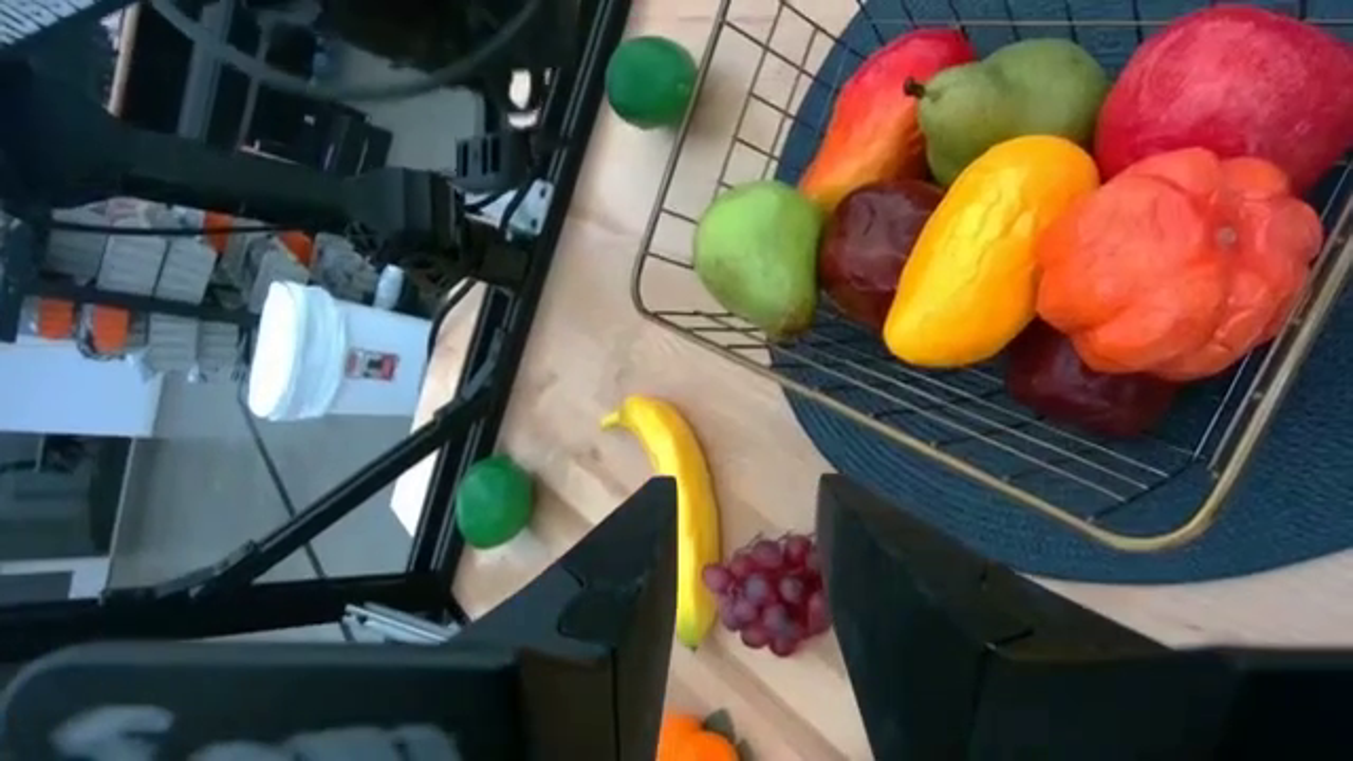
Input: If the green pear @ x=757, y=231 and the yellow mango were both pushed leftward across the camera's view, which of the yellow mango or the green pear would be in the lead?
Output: The green pear.
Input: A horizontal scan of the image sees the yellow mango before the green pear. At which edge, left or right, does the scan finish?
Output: Left.
